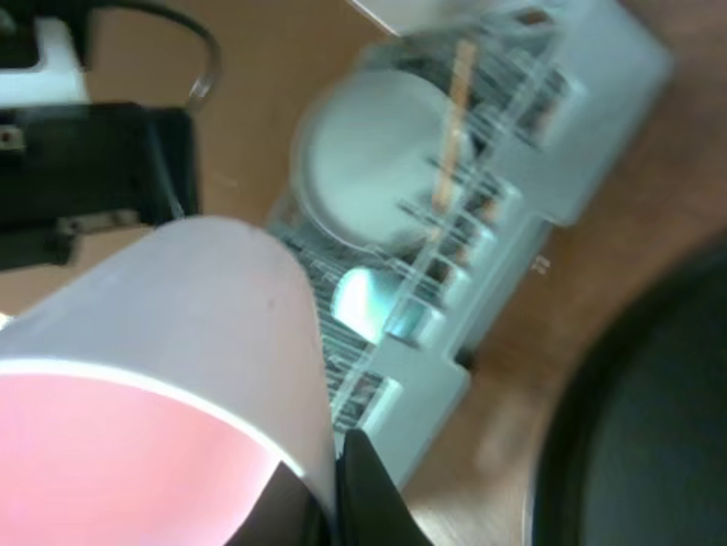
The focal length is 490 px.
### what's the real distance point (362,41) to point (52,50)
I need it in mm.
846 mm

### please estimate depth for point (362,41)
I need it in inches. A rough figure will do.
37 in

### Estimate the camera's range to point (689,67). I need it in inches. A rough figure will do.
16 in

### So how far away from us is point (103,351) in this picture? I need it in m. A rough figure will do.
0.07 m

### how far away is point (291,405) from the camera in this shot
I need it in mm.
76 mm

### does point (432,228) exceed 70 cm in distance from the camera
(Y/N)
N

